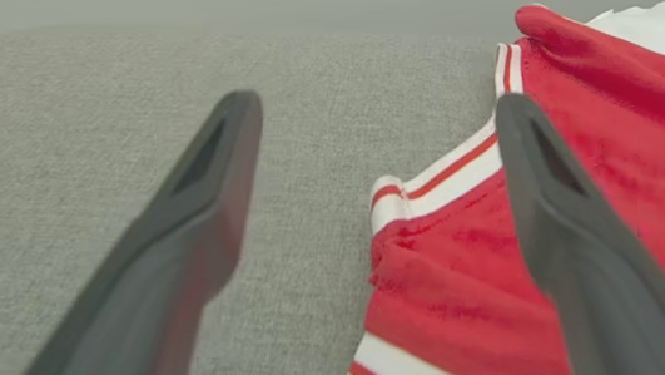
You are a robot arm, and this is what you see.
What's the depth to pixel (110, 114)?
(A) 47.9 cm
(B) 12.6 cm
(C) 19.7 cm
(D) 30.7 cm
D
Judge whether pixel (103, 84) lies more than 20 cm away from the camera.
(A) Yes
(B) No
A
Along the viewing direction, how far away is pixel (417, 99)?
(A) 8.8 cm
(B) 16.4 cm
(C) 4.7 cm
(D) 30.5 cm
D
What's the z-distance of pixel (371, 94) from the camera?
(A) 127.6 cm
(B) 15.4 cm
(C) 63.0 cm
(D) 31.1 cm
D
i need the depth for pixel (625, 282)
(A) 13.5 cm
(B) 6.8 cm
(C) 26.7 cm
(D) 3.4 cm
B
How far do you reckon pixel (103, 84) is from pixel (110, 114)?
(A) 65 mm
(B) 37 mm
B
